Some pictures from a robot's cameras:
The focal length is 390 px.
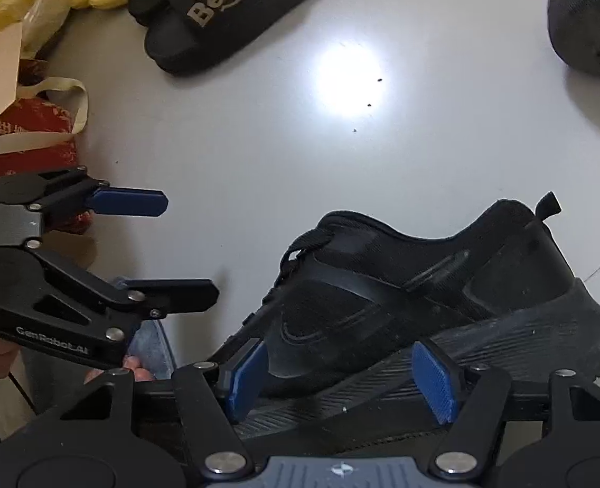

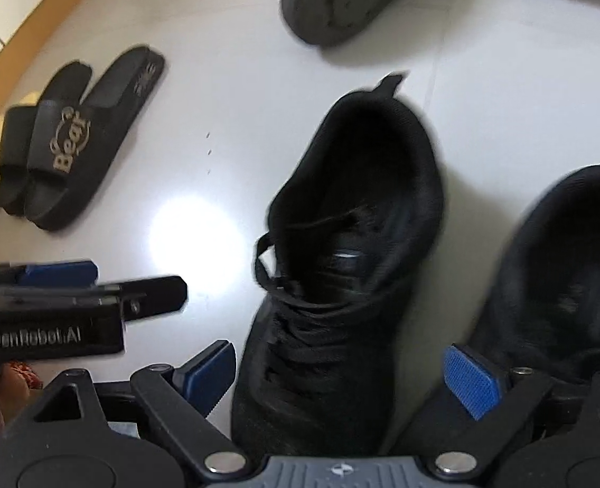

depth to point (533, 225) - 185 mm
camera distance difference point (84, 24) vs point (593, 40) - 361 mm
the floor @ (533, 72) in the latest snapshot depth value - 321 mm
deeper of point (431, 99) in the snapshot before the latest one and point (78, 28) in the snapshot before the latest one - point (78, 28) in the snapshot before the latest one
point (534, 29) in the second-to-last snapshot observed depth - 247 mm
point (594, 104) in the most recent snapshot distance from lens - 288 mm
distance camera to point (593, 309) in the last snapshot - 181 mm
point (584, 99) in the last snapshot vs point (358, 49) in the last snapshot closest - point (584, 99) in the last snapshot
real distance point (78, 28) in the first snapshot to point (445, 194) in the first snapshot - 644 mm
